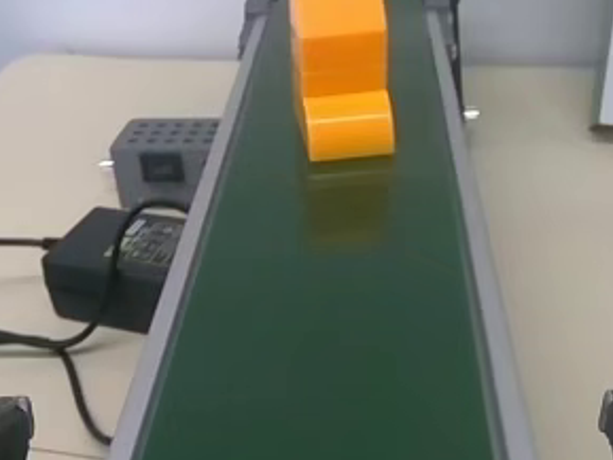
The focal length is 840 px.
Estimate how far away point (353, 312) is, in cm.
23.7
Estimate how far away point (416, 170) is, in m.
0.305
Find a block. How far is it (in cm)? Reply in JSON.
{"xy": [340, 58], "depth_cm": 30.5}
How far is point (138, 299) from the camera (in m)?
0.358
